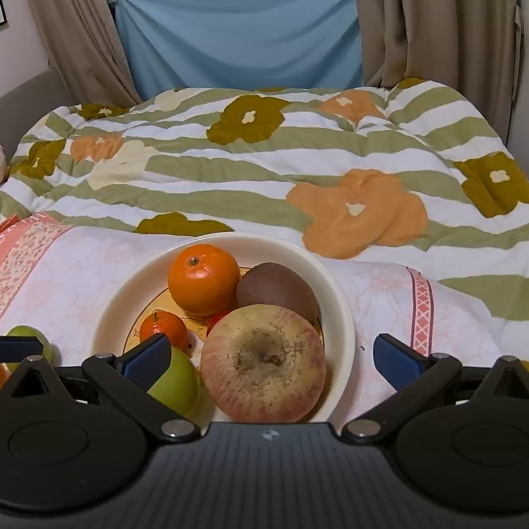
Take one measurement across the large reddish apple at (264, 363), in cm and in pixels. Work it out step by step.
Real size ≈ 6.7 cm
Edge pixels: (200, 362), (325, 365)
Size in the image = √((325 − 200)² + (365 − 362)²) = 125 px
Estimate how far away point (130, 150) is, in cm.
90.0
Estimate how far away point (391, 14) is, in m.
0.711
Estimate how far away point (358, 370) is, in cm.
20.9
